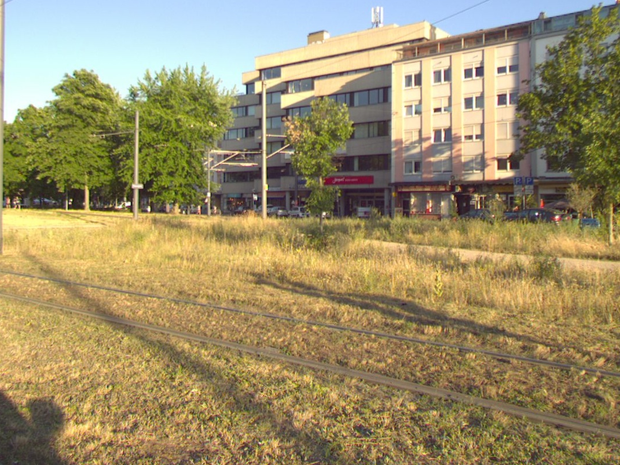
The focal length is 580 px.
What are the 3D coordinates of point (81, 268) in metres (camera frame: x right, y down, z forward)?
(-5.35, 0.83, 13.37)

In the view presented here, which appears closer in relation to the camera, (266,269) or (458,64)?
(266,269)

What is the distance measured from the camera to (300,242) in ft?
63.9

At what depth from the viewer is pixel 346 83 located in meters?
71.1

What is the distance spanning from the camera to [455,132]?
56862 millimetres

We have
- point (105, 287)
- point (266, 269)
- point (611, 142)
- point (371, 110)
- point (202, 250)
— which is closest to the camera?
point (105, 287)

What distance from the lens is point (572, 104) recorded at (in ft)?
135

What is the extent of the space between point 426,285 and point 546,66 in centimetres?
3793

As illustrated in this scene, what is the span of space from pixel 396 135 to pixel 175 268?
50277 mm

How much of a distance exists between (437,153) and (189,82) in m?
27.1

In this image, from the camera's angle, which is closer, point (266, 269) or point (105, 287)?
point (105, 287)

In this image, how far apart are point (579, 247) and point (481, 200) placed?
31.1 meters

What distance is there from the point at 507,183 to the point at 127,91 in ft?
132

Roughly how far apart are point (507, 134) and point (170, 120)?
108ft

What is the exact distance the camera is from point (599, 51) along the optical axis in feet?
131

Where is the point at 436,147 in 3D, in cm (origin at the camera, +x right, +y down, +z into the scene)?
(1265, -829, 5826)

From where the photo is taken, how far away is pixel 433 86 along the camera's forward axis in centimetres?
5822

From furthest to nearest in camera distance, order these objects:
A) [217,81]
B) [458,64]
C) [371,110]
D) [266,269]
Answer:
[371,110] > [217,81] > [458,64] > [266,269]

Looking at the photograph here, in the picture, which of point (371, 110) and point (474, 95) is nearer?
point (474, 95)

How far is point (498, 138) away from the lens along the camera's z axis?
54.3 m

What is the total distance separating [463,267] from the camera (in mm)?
12919

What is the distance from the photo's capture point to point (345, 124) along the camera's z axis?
55.2ft

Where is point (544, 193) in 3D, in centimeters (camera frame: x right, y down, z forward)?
(2062, -347, 5200)
